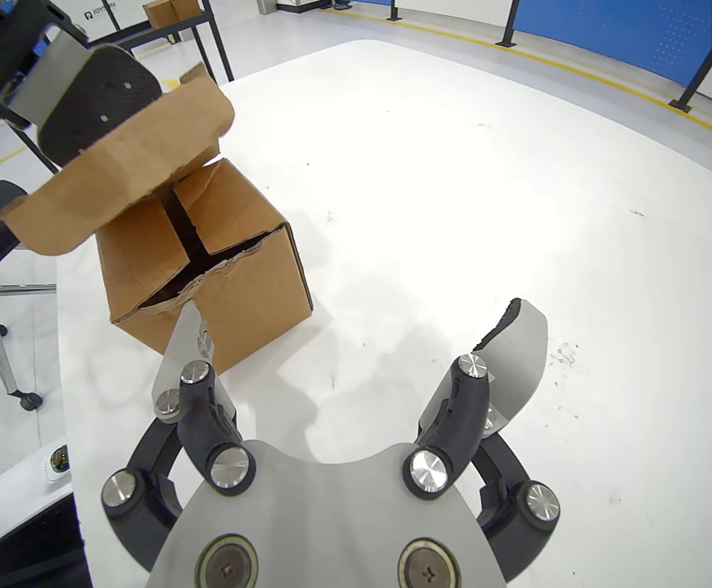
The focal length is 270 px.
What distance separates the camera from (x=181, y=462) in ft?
0.479

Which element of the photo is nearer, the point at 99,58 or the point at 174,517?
the point at 174,517

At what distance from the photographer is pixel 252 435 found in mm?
152

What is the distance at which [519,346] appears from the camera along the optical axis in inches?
2.87

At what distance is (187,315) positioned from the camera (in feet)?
0.367

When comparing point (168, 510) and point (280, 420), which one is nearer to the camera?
point (168, 510)

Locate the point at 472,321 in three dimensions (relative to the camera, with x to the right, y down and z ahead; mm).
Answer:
(89, 19, 171)

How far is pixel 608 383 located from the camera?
14.0 centimetres

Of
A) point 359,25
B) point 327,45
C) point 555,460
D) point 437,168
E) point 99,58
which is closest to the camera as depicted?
point 99,58

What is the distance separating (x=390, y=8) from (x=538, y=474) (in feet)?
13.989

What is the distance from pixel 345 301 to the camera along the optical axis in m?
0.190

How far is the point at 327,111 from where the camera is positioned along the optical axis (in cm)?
34.6

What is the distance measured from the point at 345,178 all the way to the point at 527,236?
17.0 centimetres

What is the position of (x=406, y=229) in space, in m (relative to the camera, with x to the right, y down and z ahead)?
(0.057, -0.052, 0.219)

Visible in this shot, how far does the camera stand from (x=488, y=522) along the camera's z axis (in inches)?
2.59

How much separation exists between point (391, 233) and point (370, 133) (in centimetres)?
16.3

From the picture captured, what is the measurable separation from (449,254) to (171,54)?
434.5 cm
